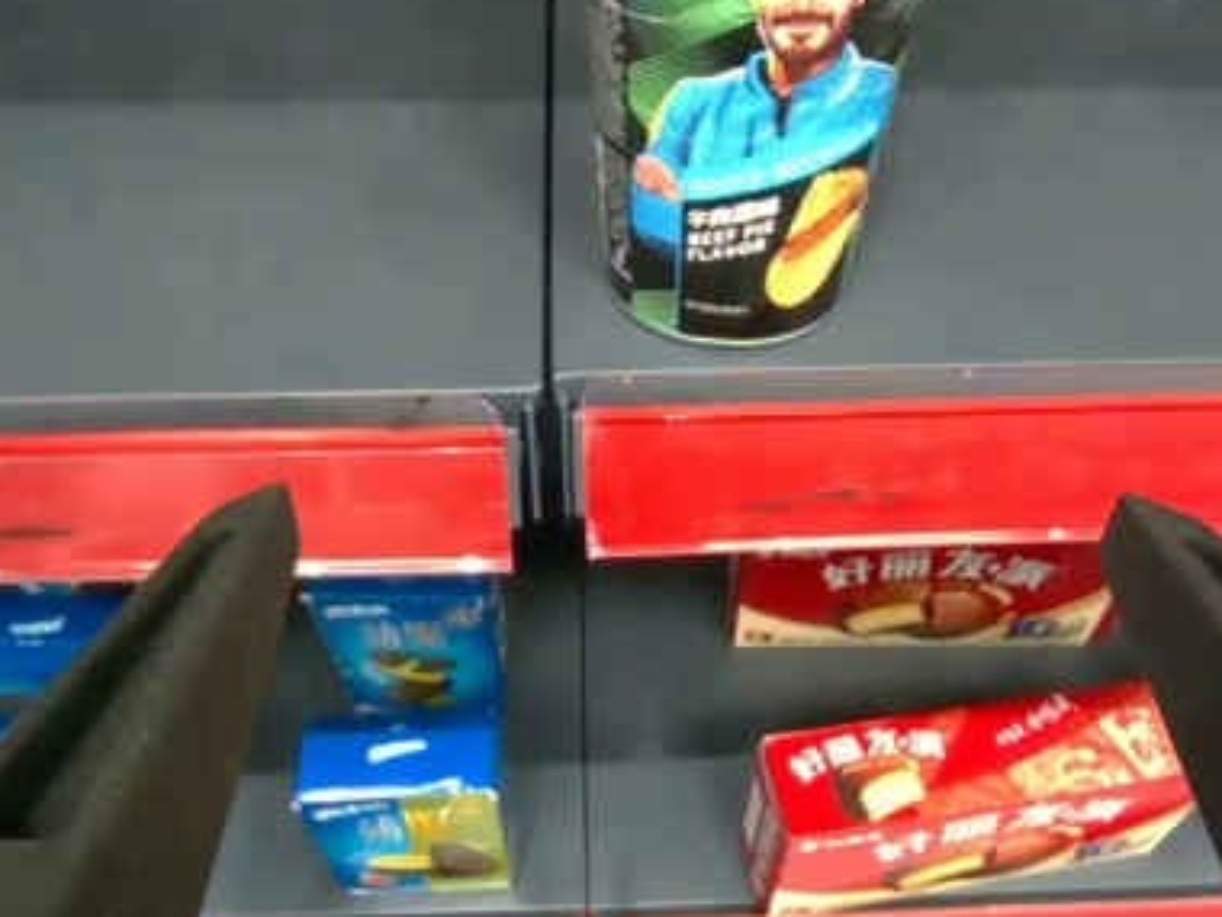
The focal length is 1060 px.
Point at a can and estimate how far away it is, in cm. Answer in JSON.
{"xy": [747, 62], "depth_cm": 23.9}
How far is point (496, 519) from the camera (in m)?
0.284
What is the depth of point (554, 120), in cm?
35.1
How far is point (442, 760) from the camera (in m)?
0.521
